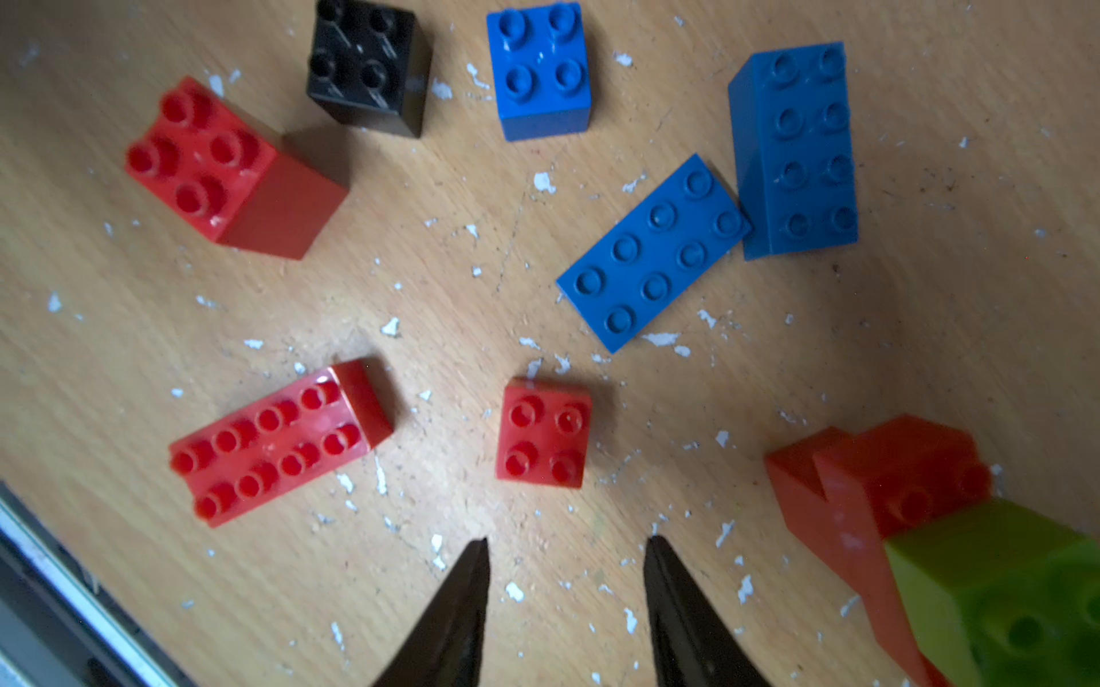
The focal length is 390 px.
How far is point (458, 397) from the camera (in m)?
0.153
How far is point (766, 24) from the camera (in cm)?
14.6
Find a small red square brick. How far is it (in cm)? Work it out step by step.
Location: (542, 433)
Endpoints: (500, 427), (588, 438)
Apparent size = √((588 − 500)² + (438 − 427)²) = 89 px
Physical size ≈ 3.1 cm
Depth = focal length × physical size / apparent size = 390 × 3.1 / 89 = 13.6 cm
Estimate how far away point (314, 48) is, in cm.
12.5
